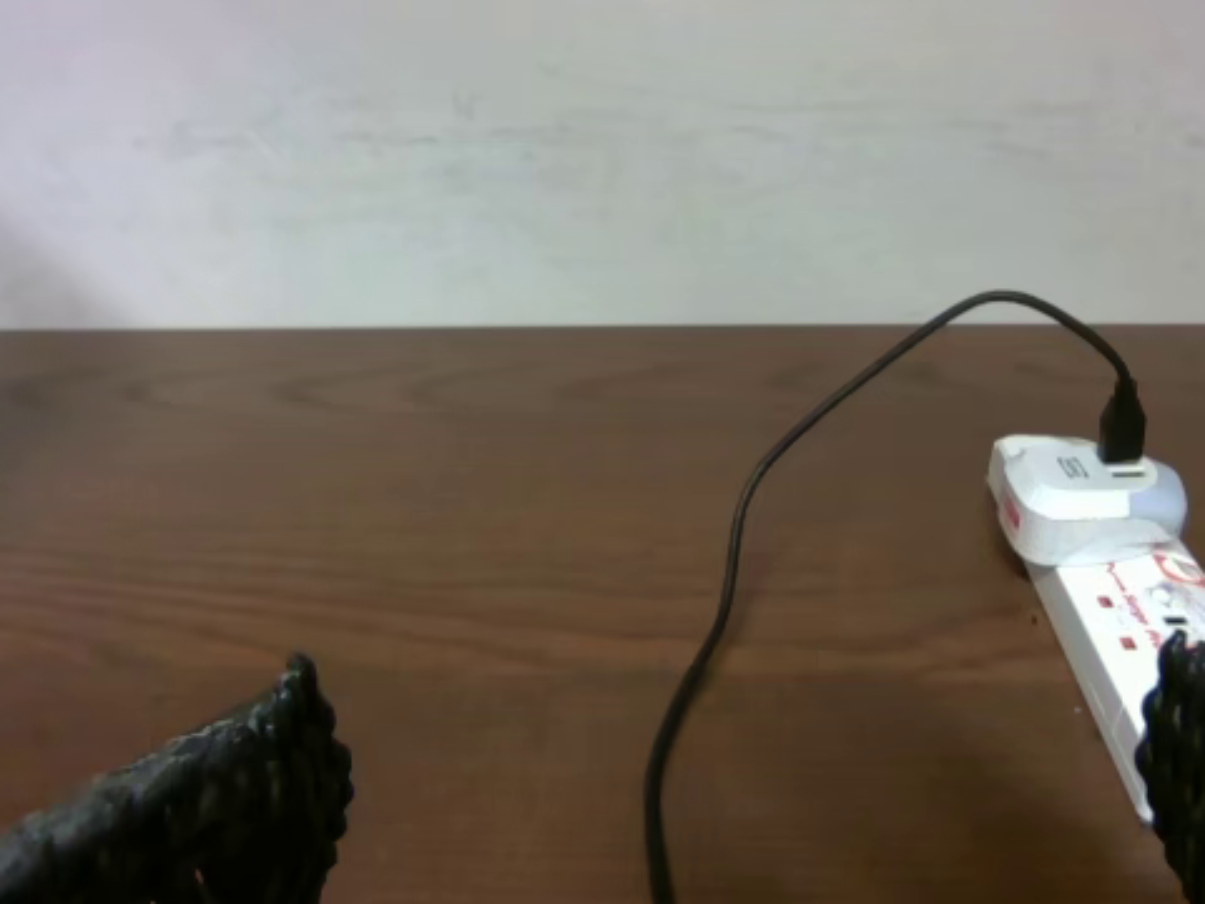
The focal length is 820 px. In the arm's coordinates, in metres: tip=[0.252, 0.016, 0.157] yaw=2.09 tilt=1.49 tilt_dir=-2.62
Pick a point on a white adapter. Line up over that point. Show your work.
White adapter: at (1090, 483)
Spot straight below the gripper: below the picture
Error right in the picture ≈ 0.140 m
Error up in the picture ≈ 0.211 m
Picture right, in the arm's axes = (cos(yaw), sin(yaw)) = (cos(2.09), sin(2.09)) = (-0.496, 0.868)
Picture up, in the arm's axes = (-sin(yaw), cos(yaw)) = (-0.868, -0.496)
Move = error right × picture right + error up × picture up = 0.140 × (-0.496, 0.868) + 0.211 × (-0.868, -0.496) = (-0.253, 0.017) m
Goal = tip + move = (0.252, 0.016) + (-0.253, 0.017) = (-0.001, 0.033) m
Distance to move = √((-0.253)² + 0.017²) = 0.254 m
Lined up to begin with (within 0.02 m)? 0.254 ≥ 0.02, so no
